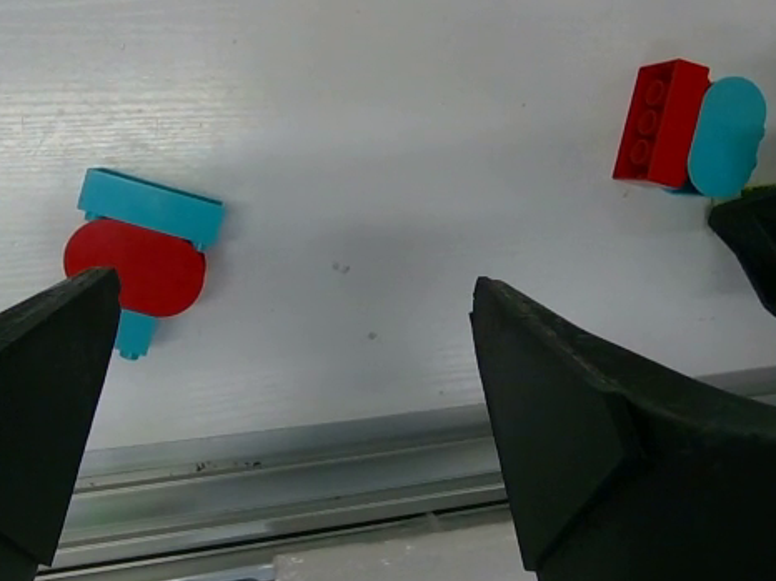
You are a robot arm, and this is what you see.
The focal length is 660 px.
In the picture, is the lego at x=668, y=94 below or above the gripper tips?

In the picture, the lego at x=668, y=94 is above the gripper tips.

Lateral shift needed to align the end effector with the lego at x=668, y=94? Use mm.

Something like 181 millimetres to the right.

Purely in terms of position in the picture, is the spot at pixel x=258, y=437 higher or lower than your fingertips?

The spot at pixel x=258, y=437 is lower in the picture.

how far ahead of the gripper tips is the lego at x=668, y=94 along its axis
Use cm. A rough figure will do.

The lego at x=668, y=94: 17 centimetres.

